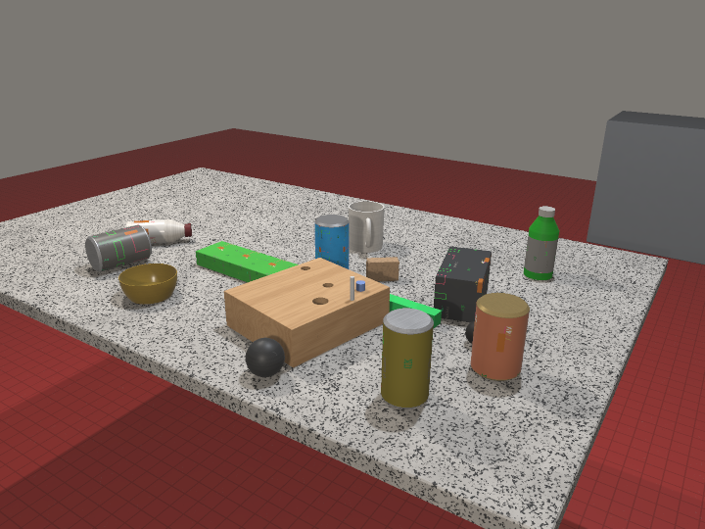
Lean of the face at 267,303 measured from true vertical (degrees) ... 90°
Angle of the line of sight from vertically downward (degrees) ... 67°
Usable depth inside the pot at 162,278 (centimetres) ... 3.5 centimetres
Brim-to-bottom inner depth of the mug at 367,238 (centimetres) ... 8.6 centimetres
